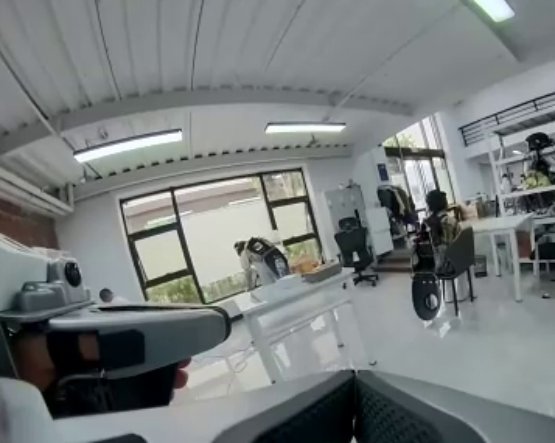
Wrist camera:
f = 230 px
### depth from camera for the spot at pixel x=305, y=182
17.0 feet

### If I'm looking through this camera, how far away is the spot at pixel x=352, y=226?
11.7 feet

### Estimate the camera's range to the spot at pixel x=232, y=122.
11.2 feet

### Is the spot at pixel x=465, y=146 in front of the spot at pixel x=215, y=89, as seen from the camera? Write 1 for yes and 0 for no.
0

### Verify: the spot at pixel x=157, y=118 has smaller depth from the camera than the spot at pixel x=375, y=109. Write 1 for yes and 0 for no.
1

